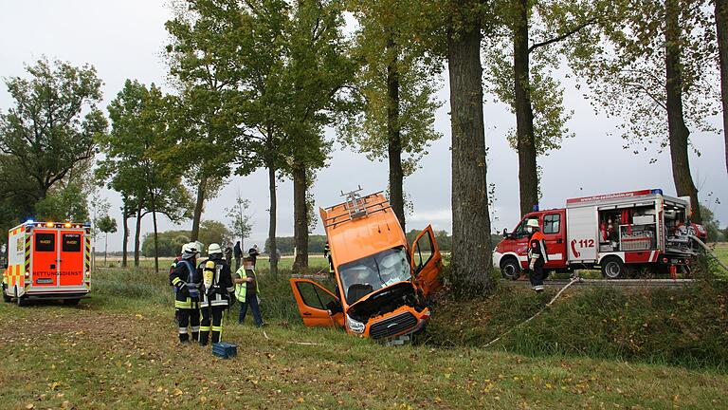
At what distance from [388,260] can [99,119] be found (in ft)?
129

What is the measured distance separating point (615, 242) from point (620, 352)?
7182 millimetres

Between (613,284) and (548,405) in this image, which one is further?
(613,284)

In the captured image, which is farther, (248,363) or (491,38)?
(491,38)

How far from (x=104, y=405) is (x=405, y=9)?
11.7 m

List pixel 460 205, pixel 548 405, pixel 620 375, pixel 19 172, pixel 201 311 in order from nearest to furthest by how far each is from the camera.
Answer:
pixel 548 405 < pixel 620 375 < pixel 201 311 < pixel 460 205 < pixel 19 172

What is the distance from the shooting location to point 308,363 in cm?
932

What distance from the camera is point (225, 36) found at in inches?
795

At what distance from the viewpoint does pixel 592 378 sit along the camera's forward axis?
27.1 feet

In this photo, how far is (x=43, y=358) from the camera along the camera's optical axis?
9.41 m

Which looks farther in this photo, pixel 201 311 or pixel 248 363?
pixel 201 311

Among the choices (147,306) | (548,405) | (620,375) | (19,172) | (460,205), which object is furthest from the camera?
(19,172)

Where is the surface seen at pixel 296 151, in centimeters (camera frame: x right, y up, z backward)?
(-252, 199, -2106)

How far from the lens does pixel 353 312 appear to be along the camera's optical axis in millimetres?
12586

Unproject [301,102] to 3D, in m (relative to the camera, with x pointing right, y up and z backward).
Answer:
(-2.24, 3.68, -20.45)

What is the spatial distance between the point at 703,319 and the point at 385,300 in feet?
20.0

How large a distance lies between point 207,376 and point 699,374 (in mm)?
7310

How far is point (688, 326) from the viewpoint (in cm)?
1020

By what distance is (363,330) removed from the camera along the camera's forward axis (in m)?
12.2

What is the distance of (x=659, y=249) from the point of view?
15.6 meters

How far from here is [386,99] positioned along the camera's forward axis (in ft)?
74.6

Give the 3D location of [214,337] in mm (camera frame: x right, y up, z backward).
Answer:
(-2882, -2552, -10938)

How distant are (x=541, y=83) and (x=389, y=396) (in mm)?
16611
